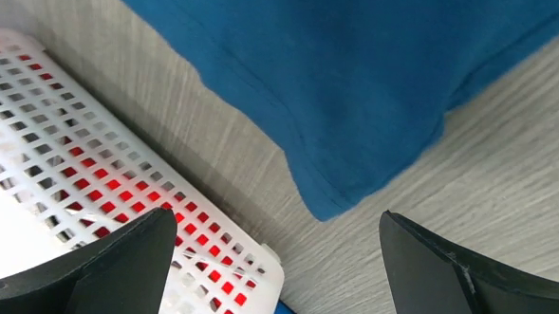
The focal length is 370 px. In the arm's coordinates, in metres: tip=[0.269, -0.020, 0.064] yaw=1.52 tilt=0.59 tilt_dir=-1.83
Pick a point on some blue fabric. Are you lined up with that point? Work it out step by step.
Blue fabric: pixel (344, 42)
Going straight down, the gripper lands at: (324, 157)
Offset right in the image: about 0.000 m
Offset up in the image: about 0.054 m
Image right, in the arm's axes = (cos(yaw), sin(yaw)) = (cos(1.52), sin(1.52)) = (0.051, 0.999)
Image up, in the arm's axes = (-sin(yaw), cos(yaw)) = (-0.999, 0.051)
Move = offset right * image right + offset up * image up = 0.000 * (0.051, 0.999) + 0.054 * (-0.999, 0.051) = (-0.054, 0.003) m
Target = tip + move = (0.269, -0.020) + (-0.054, 0.003) = (0.215, -0.017) m
Length of the move = sqrt((-0.054)^2 + 0.003^2) = 0.054 m
Lined up (within 0.02 m)? 0.054 >= 0.02, so no
